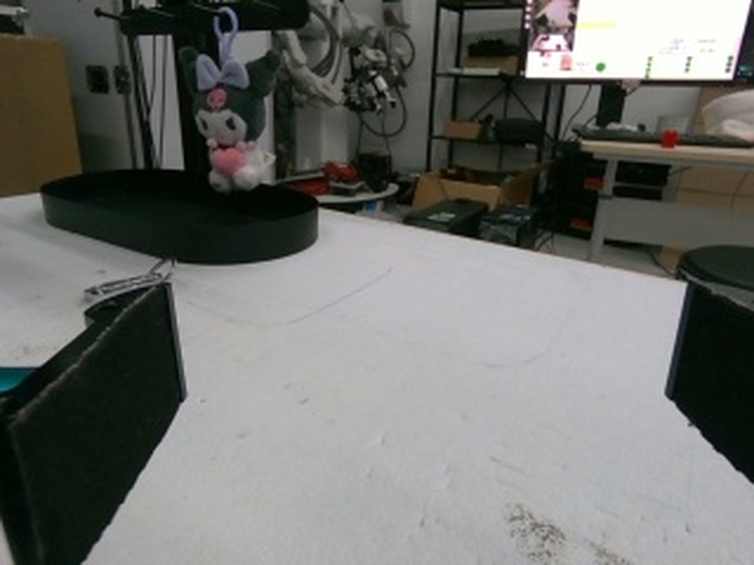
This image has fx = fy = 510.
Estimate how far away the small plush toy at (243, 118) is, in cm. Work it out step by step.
True span ≈ 12.7 cm
Opposite edges: (223, 34), (259, 181)
Span in pixels = √((259 - 223)² + (181 - 34)²) = 151 px
Distance from the camera = focal length · true span / span in pixels = 510 · 12.7 / 151 = 42.9 cm
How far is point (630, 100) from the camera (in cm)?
272.5
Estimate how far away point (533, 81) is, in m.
1.601
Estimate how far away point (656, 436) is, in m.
0.209
